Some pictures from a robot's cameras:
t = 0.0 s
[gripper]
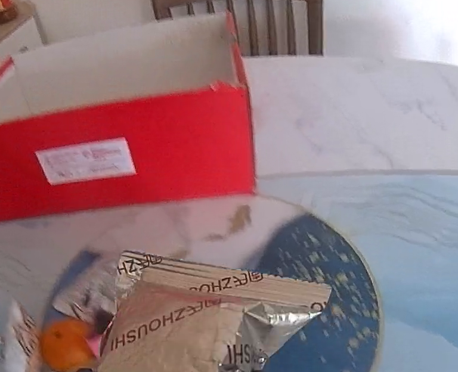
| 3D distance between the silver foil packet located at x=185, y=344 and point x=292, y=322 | 39 mm |
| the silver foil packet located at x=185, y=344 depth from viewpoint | 127 mm |
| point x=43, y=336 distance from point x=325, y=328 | 187 mm |
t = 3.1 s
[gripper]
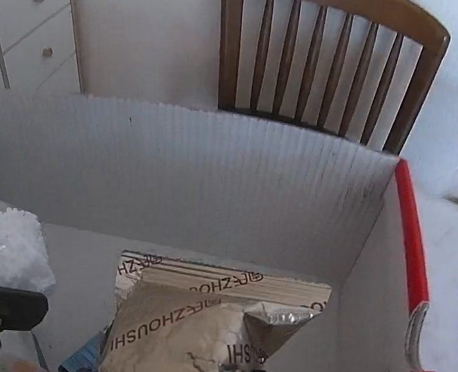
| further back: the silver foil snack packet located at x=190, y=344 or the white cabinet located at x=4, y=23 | the white cabinet |
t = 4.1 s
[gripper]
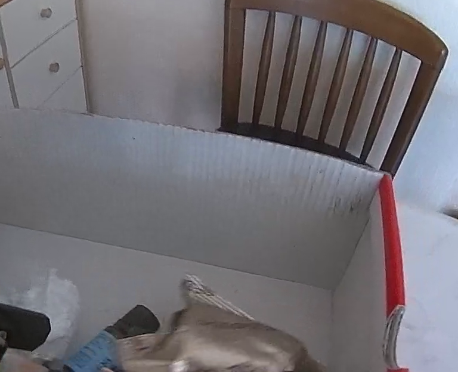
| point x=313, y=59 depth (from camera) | 940 mm |
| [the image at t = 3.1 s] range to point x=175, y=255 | 289 mm |
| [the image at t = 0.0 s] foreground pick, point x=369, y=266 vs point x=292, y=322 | point x=292, y=322 |
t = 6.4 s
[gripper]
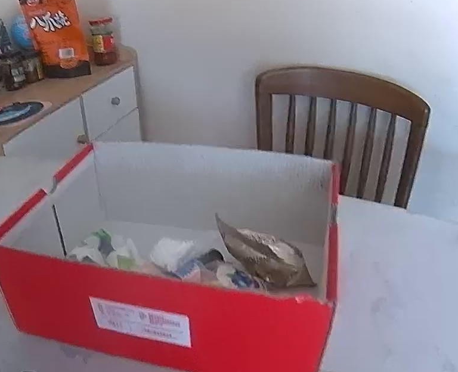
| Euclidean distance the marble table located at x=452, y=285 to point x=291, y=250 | 205 mm |
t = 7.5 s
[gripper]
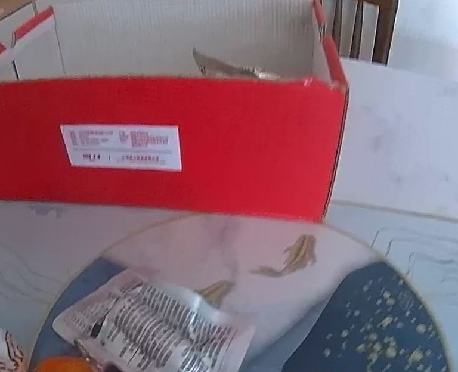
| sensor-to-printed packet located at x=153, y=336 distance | 221 mm |
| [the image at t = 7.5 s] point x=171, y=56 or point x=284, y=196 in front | point x=284, y=196 |
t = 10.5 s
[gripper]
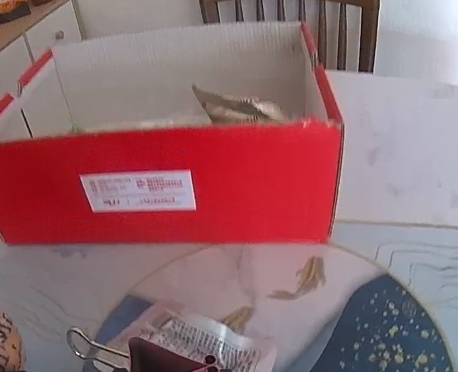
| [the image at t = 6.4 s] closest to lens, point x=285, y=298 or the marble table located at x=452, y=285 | point x=285, y=298 |
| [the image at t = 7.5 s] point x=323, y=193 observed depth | 297 mm |
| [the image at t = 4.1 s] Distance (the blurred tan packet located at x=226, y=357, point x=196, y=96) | 964 mm |
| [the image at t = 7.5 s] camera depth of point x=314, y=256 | 291 mm |
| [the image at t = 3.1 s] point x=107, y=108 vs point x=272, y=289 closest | point x=272, y=289 |
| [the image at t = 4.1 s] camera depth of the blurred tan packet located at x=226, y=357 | 196 mm |
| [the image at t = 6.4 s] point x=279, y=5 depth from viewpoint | 1099 mm |
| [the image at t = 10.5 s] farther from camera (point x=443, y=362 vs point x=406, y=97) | point x=406, y=97 |
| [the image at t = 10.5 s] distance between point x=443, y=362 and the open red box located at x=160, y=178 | 229 mm |
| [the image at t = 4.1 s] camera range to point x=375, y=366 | 171 mm |
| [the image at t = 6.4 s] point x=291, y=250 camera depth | 409 mm |
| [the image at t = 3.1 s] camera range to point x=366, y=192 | 232 mm |
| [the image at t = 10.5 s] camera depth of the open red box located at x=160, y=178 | 304 mm |
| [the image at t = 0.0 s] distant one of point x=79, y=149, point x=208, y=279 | point x=79, y=149 |
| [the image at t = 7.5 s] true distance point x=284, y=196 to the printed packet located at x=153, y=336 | 134 mm |
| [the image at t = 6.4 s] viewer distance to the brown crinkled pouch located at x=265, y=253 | 404 mm |
